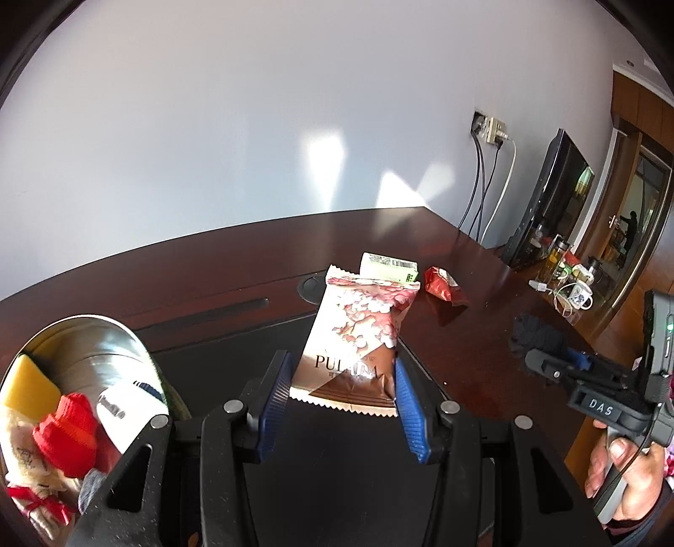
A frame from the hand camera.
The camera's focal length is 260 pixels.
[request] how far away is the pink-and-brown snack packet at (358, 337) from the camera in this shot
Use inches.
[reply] Around 4.7 inches
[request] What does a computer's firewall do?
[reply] Filters network traffic
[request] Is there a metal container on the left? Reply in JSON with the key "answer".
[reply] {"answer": "yes"}
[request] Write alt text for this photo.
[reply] A gripper with blue pads holds a small packet above a dark wooden desk beside a pale wall.
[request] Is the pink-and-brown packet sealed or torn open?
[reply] The packet looks sealed.
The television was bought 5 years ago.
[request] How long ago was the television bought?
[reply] The television was bought 5 years ago.
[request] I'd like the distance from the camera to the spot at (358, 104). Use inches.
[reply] Around 15.9 inches
